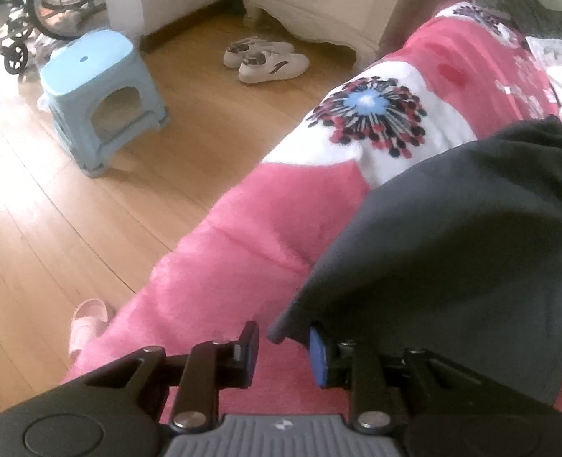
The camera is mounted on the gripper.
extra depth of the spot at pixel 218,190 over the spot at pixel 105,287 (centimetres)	13.3
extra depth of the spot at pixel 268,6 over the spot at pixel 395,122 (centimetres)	68.6
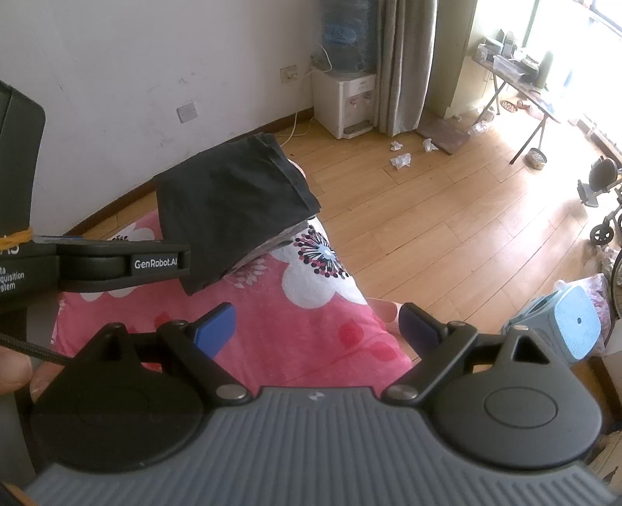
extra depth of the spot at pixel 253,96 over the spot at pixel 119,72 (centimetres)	46.8
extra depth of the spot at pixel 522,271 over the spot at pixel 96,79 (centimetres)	34.9
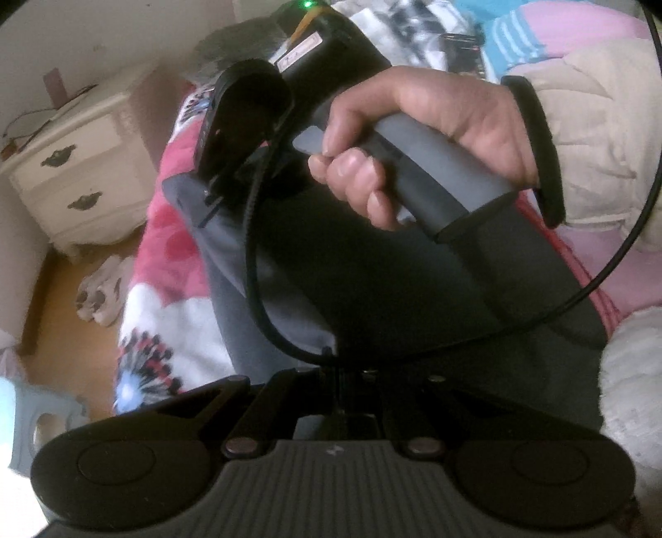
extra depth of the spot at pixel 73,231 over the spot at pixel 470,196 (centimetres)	67.2
